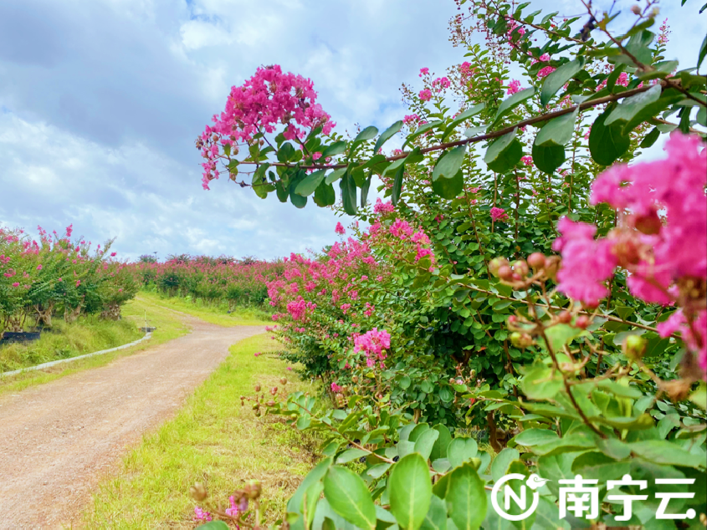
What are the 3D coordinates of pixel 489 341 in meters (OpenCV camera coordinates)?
(0.73, 0.41, 2.13)

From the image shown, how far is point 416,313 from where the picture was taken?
2.48m

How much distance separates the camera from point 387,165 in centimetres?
106

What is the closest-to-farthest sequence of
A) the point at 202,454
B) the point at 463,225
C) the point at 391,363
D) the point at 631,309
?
the point at 631,309
the point at 463,225
the point at 391,363
the point at 202,454

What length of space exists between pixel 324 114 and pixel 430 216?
1.24 metres

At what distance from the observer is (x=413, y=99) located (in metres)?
3.02

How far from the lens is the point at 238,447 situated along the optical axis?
3.26 meters

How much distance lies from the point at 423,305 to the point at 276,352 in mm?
4495

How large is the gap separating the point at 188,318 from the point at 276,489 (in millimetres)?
13045

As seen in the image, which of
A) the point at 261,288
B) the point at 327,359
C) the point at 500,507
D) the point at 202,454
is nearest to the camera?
the point at 500,507

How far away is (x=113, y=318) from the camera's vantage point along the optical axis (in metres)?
10.7

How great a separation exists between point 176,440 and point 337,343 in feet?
5.44

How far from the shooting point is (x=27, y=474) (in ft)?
9.81

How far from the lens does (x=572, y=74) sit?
78 centimetres

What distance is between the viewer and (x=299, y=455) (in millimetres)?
3276

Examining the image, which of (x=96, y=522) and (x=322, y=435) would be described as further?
(x=322, y=435)

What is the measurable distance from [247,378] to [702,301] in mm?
5855

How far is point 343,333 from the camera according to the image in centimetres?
375

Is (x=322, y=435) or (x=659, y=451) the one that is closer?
(x=659, y=451)

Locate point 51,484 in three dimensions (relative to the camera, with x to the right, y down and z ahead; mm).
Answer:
(-2145, 1560, 2823)

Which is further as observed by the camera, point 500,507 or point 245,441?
point 245,441

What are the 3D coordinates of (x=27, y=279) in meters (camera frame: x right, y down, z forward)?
(-6.13, 0.28, 7.47)

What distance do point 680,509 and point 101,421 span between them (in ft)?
16.0
